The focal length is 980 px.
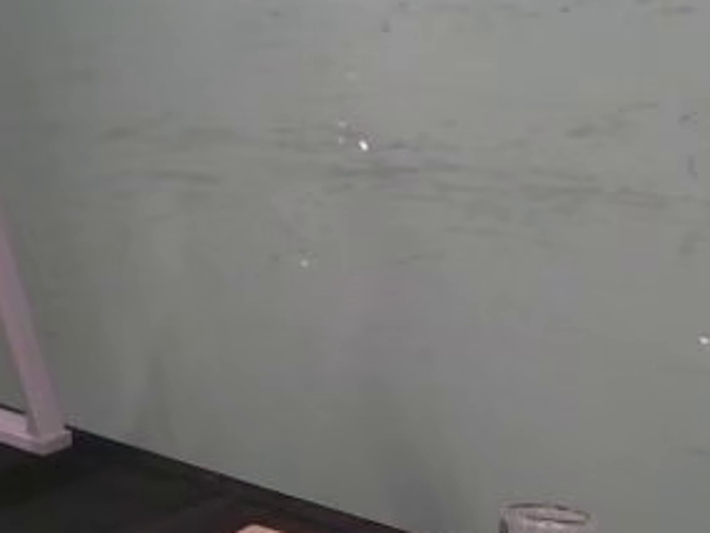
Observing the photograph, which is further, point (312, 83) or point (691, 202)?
point (312, 83)

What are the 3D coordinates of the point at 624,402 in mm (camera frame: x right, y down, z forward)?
(217, 109, 771)

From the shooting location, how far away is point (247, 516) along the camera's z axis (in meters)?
0.599

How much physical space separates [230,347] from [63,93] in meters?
0.353

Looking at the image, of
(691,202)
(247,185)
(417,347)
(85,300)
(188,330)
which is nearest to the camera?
(691,202)

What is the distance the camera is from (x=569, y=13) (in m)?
0.748

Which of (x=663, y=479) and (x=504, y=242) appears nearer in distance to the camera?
(x=663, y=479)

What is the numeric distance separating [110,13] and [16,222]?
13.35 inches

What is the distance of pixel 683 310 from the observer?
72.6cm

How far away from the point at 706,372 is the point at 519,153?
22.7cm

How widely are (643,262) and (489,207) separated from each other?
0.468 feet

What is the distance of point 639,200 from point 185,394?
1.990ft

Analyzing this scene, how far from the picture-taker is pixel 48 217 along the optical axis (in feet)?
4.070

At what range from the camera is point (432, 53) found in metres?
0.833

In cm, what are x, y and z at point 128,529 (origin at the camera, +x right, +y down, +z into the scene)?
(-13.7, 15.9, 58.8)

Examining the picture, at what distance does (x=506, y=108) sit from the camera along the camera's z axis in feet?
2.611

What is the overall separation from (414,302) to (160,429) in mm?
442

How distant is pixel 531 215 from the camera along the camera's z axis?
798 mm

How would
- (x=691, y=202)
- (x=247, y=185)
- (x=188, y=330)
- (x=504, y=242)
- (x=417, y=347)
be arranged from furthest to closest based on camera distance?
(x=188, y=330) → (x=247, y=185) → (x=417, y=347) → (x=504, y=242) → (x=691, y=202)

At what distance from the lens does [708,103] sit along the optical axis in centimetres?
69.0

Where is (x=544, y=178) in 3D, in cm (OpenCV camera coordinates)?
(15.1, -6.9, 78.5)

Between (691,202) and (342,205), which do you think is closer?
(691,202)

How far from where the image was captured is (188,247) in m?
1.082
